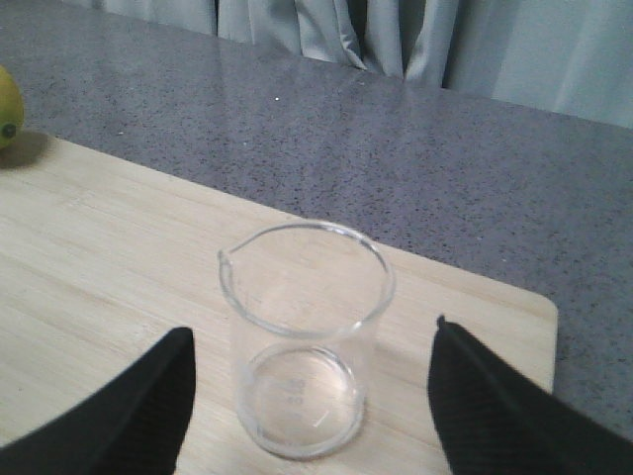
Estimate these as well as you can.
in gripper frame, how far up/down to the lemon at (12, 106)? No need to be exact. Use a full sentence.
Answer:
The up/down offset of the lemon at (12, 106) from the tool axis, in the end effector's frame, is 4 centimeters up.
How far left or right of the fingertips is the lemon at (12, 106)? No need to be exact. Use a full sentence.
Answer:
The sideways correction needed to align the end effector with the lemon at (12, 106) is 17 centimeters to the left.
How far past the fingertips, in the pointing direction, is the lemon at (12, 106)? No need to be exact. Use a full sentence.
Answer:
Moving straight along its axis, the tool tip reaches the level of the lemon at (12, 106) after 18 centimeters.
